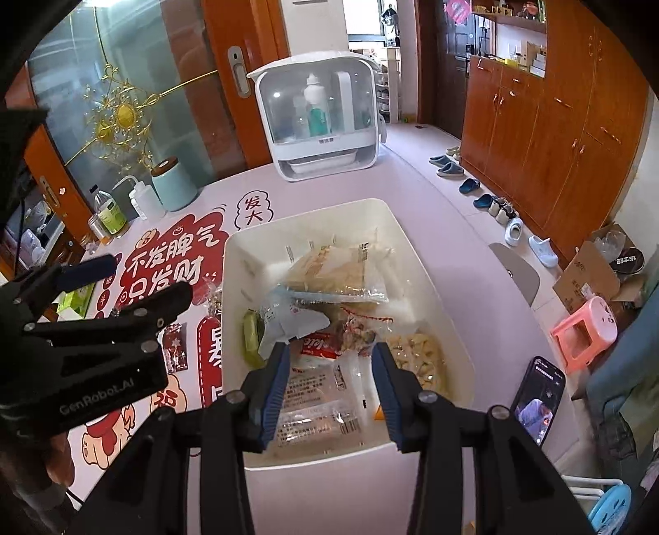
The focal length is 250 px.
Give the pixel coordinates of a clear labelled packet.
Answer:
[317,395]

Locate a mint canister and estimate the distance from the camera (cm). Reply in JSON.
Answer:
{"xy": [172, 185], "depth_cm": 54.2}

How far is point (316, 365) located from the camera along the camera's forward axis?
297mm

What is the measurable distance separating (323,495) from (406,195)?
552mm

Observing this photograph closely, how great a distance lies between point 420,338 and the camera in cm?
27.0

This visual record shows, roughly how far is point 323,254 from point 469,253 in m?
0.257

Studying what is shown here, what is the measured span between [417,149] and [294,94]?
2.145 m

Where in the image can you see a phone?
(537,398)

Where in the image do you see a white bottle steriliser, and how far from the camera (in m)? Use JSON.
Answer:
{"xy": [321, 115], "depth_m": 0.475}

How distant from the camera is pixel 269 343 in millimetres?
284

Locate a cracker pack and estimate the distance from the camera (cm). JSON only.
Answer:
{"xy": [337, 269], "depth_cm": 30.9}

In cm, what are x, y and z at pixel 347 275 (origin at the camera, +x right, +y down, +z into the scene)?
(2.1, -1.0, 29.8)

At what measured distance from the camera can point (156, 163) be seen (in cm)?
57.6

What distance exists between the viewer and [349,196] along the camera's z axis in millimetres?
524

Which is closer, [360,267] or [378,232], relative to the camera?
[360,267]

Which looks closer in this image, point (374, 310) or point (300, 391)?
point (300, 391)

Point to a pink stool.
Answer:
(585, 333)

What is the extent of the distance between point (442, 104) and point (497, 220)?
189.9 centimetres

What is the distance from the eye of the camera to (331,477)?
0.753 ft

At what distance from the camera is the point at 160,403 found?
0.295 metres

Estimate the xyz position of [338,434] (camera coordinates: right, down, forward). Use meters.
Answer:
(0.009, 0.157, 0.227)

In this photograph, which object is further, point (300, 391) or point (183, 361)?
point (183, 361)

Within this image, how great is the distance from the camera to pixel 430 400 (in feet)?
0.245
